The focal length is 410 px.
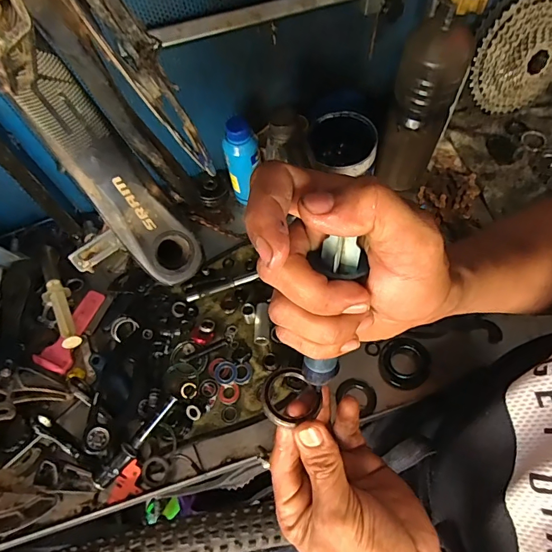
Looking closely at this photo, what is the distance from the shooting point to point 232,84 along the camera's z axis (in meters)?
0.543

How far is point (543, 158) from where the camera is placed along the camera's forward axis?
0.649 meters

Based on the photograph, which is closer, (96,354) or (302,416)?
(302,416)

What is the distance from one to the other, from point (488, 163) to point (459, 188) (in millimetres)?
69

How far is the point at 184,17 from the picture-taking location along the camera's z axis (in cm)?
44.9

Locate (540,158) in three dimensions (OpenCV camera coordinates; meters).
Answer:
(0.413, -0.184, 0.649)

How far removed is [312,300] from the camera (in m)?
0.197

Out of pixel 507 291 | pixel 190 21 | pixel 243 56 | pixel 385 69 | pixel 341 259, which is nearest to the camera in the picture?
pixel 341 259

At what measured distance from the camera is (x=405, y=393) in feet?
1.668

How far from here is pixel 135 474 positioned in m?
0.488

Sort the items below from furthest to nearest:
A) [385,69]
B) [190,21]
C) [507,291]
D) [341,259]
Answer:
[385,69]
[190,21]
[507,291]
[341,259]

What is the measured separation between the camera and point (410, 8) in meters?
0.504

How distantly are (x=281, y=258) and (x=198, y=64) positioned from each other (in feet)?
1.409

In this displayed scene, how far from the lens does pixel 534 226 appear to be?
0.998ft

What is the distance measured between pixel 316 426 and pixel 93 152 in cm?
22.3

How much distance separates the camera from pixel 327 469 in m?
0.256

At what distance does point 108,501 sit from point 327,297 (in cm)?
43.8

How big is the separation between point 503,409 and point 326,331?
176 mm

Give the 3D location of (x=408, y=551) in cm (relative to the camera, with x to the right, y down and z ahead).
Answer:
(8.1, 16.9, 25.4)

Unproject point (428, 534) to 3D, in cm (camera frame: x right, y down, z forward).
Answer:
(9.9, 16.9, 27.0)

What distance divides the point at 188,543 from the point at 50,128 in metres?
0.621

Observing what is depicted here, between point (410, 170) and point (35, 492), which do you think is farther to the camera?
point (410, 170)

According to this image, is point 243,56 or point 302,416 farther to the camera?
point 243,56
